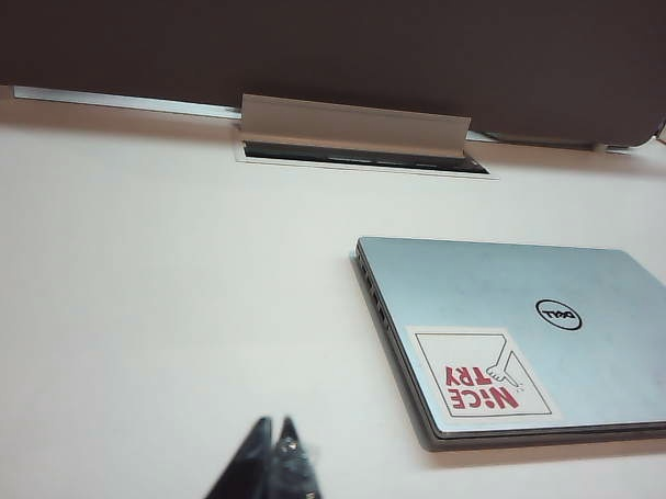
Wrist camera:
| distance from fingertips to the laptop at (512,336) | 14.1in |
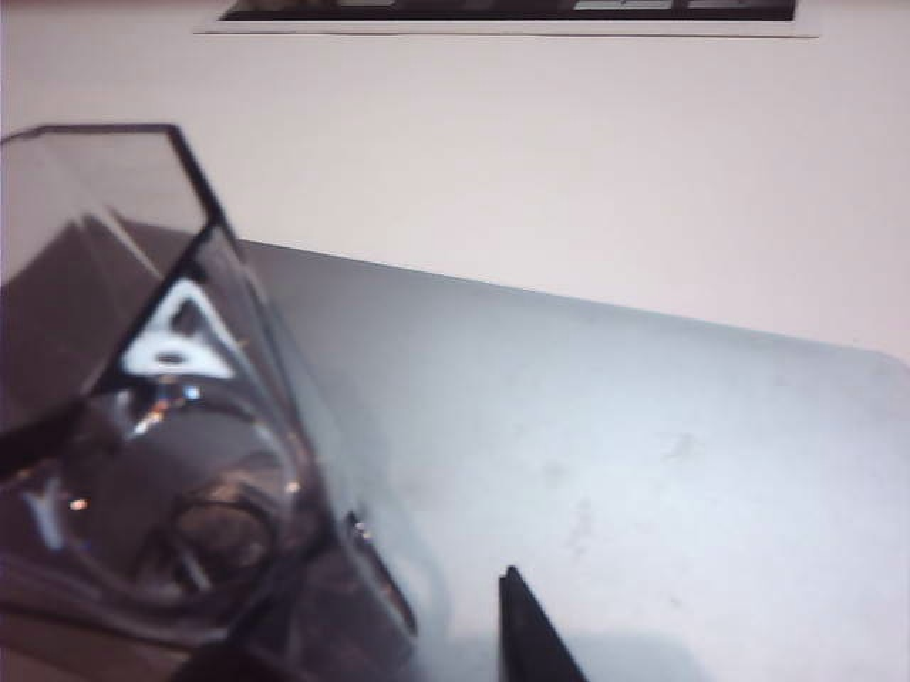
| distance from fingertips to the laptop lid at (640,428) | 3.9in |
